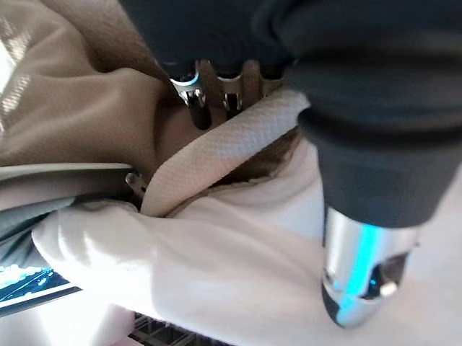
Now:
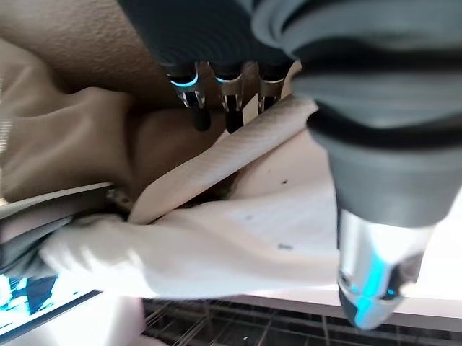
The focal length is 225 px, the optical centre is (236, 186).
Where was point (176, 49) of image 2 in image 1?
on the gripper
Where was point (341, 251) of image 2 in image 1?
on the gripper
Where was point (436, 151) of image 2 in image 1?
on the gripper
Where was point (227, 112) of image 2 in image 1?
on the gripper
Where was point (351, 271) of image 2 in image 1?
on the gripper
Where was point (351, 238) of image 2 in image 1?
on the gripper
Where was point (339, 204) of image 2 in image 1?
on the gripper
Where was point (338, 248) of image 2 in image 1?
on the gripper
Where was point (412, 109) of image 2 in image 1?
on the gripper
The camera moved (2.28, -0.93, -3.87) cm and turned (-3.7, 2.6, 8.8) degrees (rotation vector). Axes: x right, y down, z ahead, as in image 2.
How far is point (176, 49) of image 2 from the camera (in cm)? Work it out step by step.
Match in image 1: it moves with the camera, so can't triangulate
Estimated depth ≈ 8.3 cm
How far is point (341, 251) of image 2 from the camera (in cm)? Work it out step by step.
Match in image 1: it moves with the camera, so can't triangulate
Estimated depth ≈ 9.8 cm
